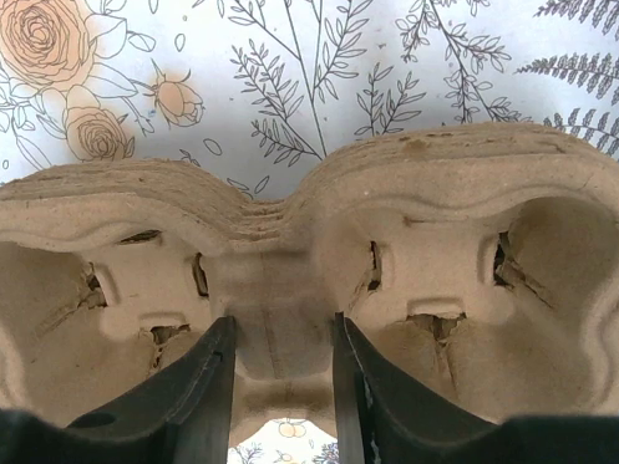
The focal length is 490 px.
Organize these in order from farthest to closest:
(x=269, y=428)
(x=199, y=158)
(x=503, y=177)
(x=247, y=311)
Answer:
(x=269, y=428) > (x=199, y=158) > (x=247, y=311) > (x=503, y=177)

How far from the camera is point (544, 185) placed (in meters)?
0.120

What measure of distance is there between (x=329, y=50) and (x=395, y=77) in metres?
0.025

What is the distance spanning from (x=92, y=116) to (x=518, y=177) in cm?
16.0

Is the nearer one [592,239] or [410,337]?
[592,239]

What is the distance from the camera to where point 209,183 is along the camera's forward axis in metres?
0.154

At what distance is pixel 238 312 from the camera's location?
0.480 feet

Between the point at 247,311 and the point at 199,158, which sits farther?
the point at 199,158

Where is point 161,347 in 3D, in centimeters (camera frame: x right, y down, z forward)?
(-6.1, 4.8, 19.7)

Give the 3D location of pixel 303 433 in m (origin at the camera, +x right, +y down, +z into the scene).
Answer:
(-0.003, 0.110, 0.261)

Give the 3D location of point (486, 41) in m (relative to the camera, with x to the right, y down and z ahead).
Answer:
(0.059, -0.064, 0.171)

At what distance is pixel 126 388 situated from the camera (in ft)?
0.611

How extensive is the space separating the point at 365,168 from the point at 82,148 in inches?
5.23

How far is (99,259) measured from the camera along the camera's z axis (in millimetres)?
186

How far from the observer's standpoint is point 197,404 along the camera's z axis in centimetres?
8.0

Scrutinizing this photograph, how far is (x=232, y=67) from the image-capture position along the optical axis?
182 mm

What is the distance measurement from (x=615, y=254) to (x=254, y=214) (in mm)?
99

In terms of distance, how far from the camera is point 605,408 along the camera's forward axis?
14.6 centimetres

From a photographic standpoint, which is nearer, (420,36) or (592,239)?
(592,239)

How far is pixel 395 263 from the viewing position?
17.8 centimetres

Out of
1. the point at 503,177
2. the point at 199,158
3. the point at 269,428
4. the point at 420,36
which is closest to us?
the point at 503,177

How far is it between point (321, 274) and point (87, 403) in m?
0.110

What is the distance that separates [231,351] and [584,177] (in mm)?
92
